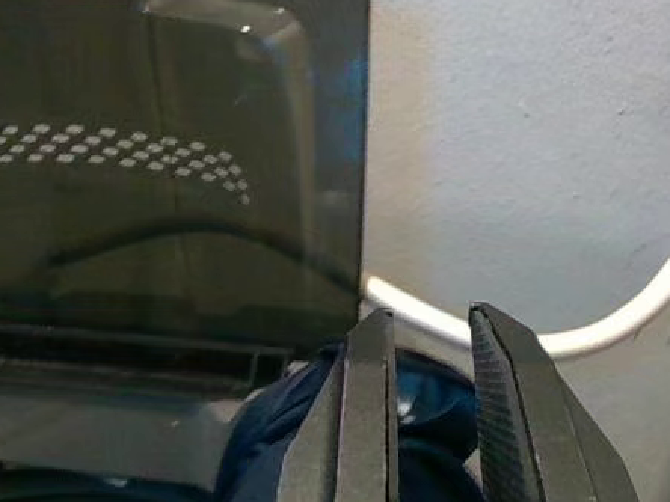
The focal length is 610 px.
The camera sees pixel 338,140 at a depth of 379 millimetres.
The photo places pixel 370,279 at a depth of 393 millimetres.
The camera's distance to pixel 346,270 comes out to 391 millimetres.
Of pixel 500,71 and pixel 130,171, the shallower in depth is pixel 130,171.
